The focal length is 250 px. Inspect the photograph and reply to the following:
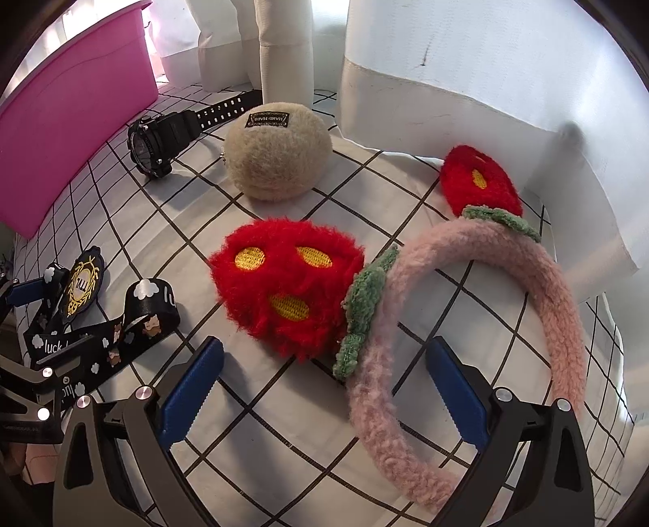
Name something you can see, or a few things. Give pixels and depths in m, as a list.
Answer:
- watch (162, 138): 0.128 m
- pink fuzzy headband (479, 308): 0.119 m

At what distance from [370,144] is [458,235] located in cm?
10.2

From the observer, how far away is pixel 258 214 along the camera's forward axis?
5.67 inches

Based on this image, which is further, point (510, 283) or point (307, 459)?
point (510, 283)

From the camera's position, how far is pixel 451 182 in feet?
0.422

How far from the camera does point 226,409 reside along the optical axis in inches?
3.92

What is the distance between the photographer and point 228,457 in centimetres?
9.0

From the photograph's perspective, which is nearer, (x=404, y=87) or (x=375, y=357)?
(x=375, y=357)

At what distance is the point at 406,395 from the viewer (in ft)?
0.339

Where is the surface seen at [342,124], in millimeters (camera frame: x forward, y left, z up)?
(161, -13, 113)

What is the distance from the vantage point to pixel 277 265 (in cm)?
8.9

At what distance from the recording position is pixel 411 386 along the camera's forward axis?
4.13 inches

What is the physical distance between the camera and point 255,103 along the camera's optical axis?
193mm

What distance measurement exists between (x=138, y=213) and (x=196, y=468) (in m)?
0.175

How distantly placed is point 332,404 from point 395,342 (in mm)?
41

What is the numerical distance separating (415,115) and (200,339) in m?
0.180

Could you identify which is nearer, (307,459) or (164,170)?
(307,459)

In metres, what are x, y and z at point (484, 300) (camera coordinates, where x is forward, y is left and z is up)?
(0.121, -0.091, -0.013)
